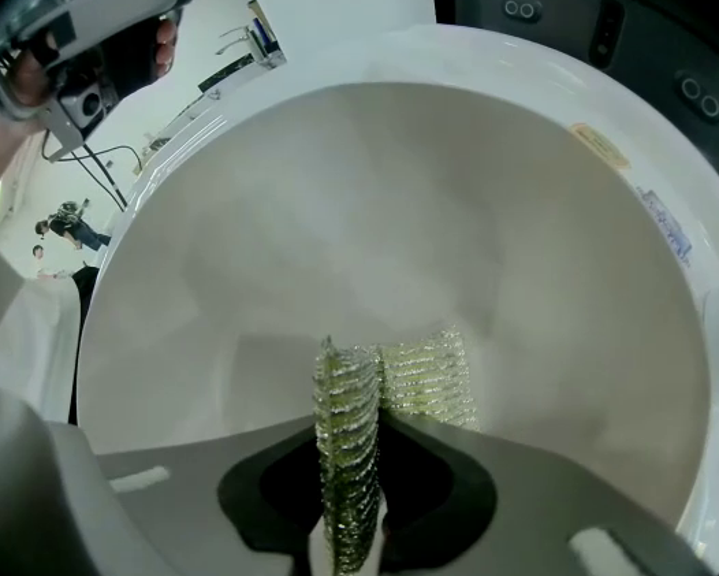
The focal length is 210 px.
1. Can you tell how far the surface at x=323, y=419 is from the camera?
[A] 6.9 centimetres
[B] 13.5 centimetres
A
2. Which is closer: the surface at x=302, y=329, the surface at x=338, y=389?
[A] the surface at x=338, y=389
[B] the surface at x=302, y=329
A
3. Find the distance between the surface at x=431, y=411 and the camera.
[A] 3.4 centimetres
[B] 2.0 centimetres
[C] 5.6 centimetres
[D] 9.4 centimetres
D
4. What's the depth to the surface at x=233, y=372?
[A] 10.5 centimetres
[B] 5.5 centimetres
A
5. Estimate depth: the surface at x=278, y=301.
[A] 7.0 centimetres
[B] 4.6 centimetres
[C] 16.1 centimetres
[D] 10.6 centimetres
D
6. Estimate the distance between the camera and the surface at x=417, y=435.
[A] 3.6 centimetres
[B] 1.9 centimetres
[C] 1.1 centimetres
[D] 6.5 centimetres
D
